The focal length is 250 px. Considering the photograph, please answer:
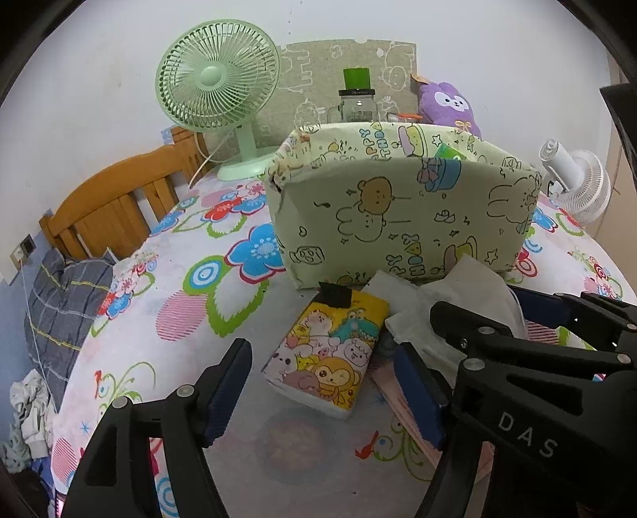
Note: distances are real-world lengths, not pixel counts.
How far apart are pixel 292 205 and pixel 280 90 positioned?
52.4 cm

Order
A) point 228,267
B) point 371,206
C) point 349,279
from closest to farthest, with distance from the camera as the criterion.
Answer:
point 371,206
point 349,279
point 228,267

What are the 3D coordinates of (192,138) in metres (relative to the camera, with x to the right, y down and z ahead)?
(-0.317, -0.343, 0.469)

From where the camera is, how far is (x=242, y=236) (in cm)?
26.4

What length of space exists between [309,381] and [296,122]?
0.59m

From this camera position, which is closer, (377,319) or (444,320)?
(444,320)

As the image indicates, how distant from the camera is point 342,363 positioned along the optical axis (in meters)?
0.12

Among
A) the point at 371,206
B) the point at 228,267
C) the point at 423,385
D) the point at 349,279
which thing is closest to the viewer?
the point at 423,385

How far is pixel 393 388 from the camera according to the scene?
0.402 ft

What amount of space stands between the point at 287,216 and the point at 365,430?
128 mm

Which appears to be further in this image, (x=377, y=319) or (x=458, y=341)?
(x=377, y=319)

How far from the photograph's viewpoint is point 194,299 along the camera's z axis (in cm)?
20.1

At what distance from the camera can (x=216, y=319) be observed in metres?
0.18

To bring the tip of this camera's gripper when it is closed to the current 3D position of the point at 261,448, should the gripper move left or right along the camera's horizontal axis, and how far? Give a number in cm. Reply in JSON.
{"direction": "left", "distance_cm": 3.3}

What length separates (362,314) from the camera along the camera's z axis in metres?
0.14

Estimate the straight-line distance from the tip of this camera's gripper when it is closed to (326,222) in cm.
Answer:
6.8

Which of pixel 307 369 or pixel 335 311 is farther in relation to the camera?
pixel 335 311

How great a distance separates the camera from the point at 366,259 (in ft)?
0.53

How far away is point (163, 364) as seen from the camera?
0.502 feet

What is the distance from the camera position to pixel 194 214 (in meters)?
0.34

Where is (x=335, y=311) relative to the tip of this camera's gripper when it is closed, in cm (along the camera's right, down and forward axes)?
(0.9, -1.6, 1.3)

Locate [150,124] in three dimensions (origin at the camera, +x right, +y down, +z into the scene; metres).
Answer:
(-0.463, -0.417, 0.443)

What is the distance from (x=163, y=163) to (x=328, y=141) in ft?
1.74

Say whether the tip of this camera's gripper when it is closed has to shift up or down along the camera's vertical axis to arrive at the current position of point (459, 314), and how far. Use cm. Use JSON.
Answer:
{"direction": "up", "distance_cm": 1.8}

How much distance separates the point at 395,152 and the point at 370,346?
8.58 inches

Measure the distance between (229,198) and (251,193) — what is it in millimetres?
38

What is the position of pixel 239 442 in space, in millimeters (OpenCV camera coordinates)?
(-46, 93, 112)
